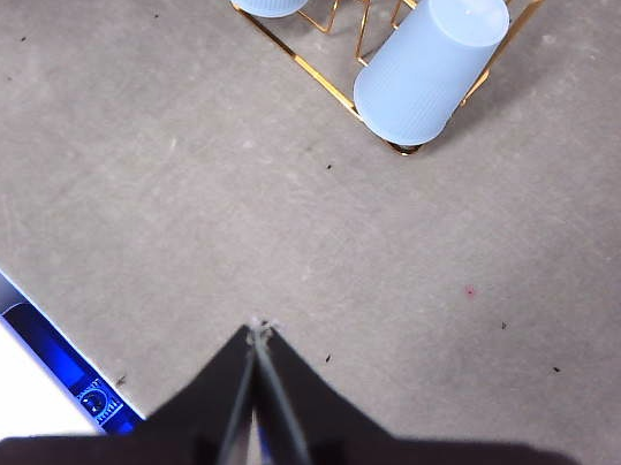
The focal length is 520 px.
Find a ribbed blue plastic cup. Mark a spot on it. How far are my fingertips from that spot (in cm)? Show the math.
Where the fingertips would meet: pixel (260, 336), depth ≈ 13.4 cm
Ribbed blue plastic cup: pixel (415, 82), depth ≈ 36.5 cm
Forward = object depth - fingertip depth = 36.5 - 13.4 = 23.1 cm
Right of the fingertips ≈ 10.8 cm
Down from the fingertips ≈ -13.4 cm
Total distance = √(forward² + right² + down²) = √(23.1² + 10.8² + (-13.4)²) = 28.8 cm
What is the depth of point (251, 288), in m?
0.426
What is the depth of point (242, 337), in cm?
11.9
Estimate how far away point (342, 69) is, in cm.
48.1
